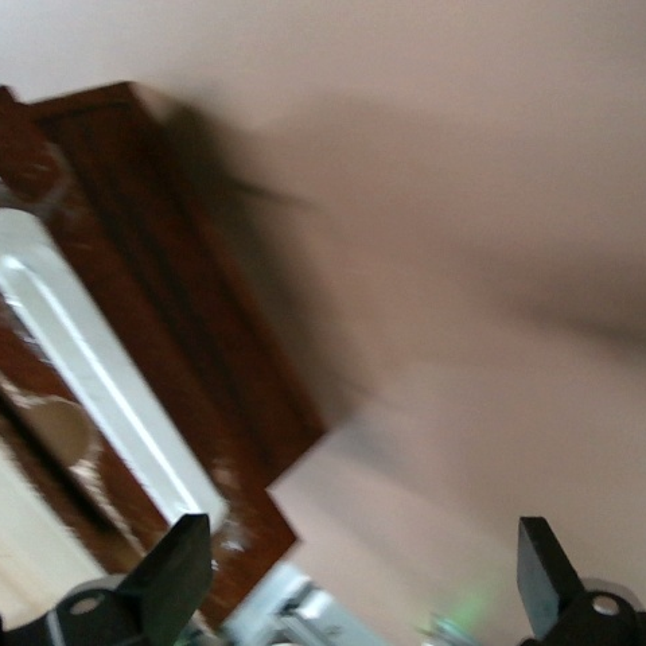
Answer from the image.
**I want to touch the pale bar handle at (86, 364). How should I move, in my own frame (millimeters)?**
Travel 178 mm to the left, 6 mm up and 157 mm forward.

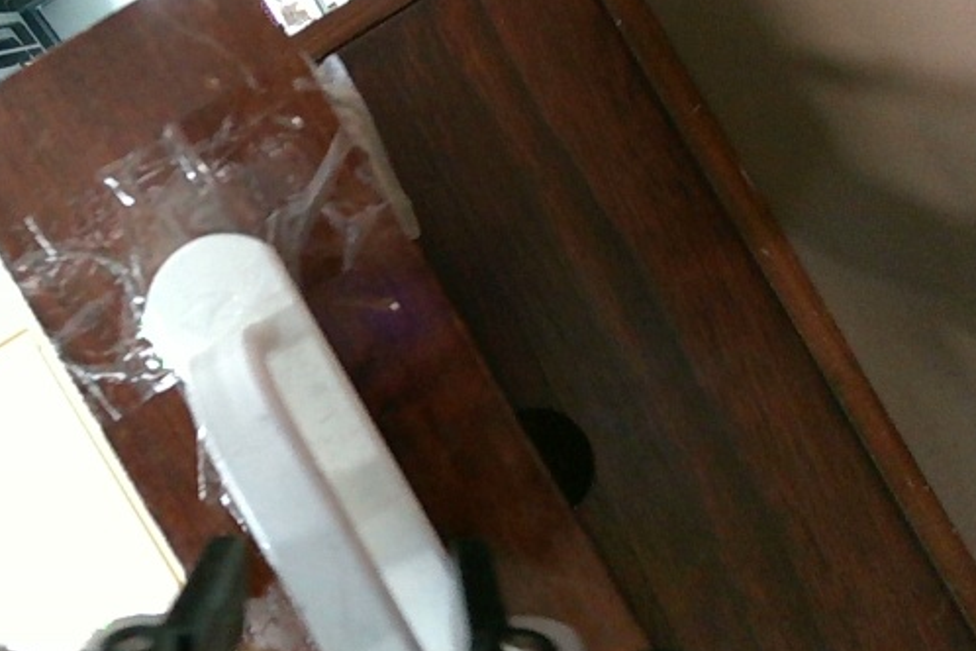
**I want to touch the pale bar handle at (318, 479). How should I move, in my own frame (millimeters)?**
Travel 1 mm to the left, 22 mm up and 21 mm back.

